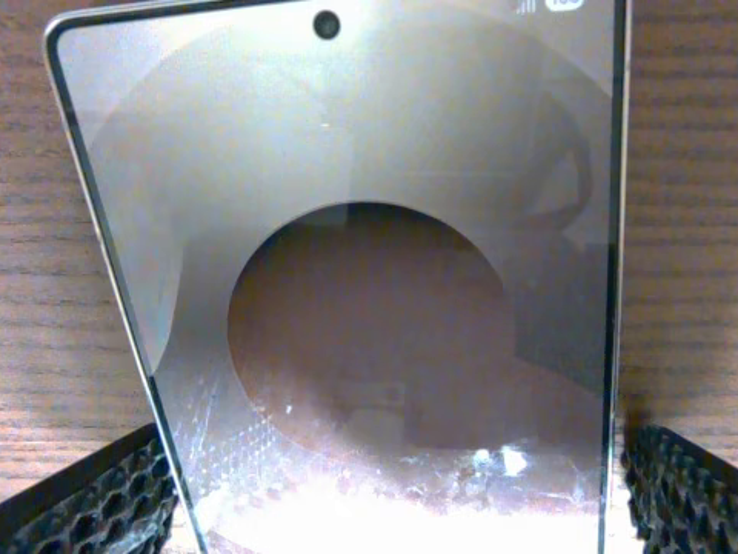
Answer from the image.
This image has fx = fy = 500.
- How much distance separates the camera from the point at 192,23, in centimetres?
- The point at 192,23 has a depth from the camera of 6.9cm.
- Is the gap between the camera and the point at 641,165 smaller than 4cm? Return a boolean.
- False
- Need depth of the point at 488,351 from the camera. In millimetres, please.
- The camera sees the point at 488,351 at a depth of 81mm.
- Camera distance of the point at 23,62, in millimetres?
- The distance between the lens and the point at 23,62 is 78mm.
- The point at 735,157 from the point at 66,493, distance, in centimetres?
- The estimated distance from the point at 66,493 to the point at 735,157 is 11.0cm.
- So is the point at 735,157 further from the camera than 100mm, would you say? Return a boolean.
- False
